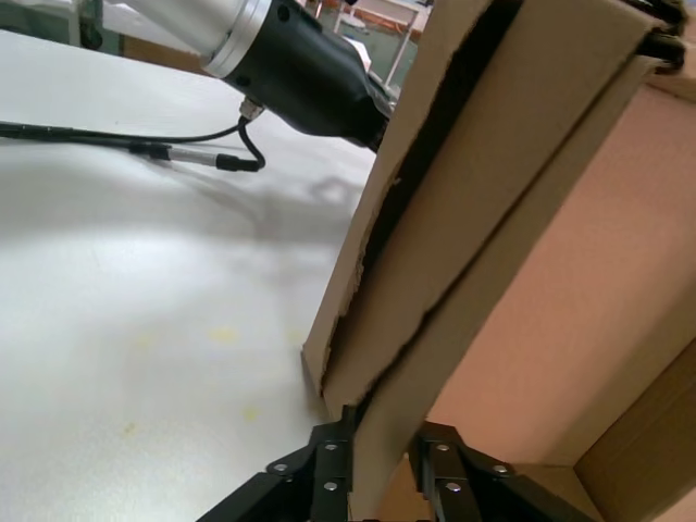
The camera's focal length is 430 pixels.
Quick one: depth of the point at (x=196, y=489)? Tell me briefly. The point at (x=196, y=489) sits 182 millimeters from the camera.
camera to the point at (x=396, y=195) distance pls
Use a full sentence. Along the camera's viewing axis, the point at (x=396, y=195) is 154 millimeters out.
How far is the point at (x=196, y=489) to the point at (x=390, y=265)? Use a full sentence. In the real scene, the point at (x=196, y=489) and the point at (x=390, y=265) are separated by 128 millimeters, point to point.
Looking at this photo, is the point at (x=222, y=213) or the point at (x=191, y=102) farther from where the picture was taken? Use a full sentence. In this photo, of the point at (x=222, y=213) and the point at (x=191, y=102), the more distant one is the point at (x=191, y=102).
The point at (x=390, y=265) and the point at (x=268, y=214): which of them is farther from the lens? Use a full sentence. Of the point at (x=390, y=265) and the point at (x=268, y=214), the camera is farther from the point at (x=268, y=214).
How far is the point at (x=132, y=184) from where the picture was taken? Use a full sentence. From the lens, the point at (x=132, y=184) is about 307 millimeters away.
